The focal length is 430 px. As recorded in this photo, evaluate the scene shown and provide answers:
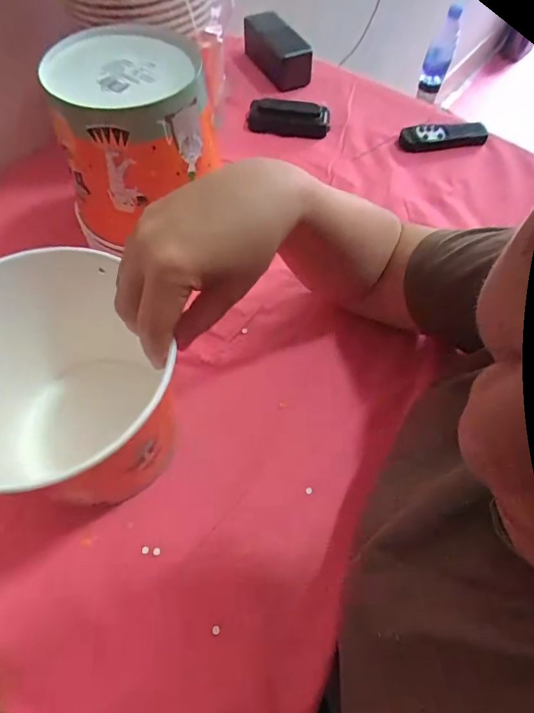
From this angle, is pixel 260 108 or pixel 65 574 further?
pixel 260 108

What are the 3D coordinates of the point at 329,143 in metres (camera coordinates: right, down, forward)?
(0.086, -0.294, 0.600)

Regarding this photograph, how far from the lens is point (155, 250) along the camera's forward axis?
215 millimetres

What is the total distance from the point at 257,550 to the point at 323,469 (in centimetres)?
8.3

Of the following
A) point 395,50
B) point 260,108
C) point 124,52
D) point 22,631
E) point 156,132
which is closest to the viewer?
point 22,631

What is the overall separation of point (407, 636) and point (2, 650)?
26.8 centimetres

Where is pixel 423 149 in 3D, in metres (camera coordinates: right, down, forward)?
(0.210, -0.278, 0.583)

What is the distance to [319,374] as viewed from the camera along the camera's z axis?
40.2 centimetres

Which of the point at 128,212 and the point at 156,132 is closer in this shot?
the point at 156,132

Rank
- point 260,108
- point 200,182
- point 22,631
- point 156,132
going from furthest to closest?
point 260,108
point 156,132
point 22,631
point 200,182

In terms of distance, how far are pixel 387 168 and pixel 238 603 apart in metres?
0.517

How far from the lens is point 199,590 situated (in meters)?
0.320

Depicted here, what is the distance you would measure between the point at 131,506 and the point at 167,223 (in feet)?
0.754

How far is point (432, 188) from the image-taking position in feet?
1.731

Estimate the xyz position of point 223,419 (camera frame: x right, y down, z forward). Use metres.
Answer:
(-0.039, 0.056, 0.386)

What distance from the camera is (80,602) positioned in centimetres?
30.9

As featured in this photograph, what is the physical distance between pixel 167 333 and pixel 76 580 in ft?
0.682

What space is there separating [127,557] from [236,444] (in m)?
0.120

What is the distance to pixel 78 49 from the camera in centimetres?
37.1

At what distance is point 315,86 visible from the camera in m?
0.636

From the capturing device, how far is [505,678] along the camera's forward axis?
238 millimetres

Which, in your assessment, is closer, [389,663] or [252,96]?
[389,663]

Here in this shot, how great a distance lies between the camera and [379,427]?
372 millimetres
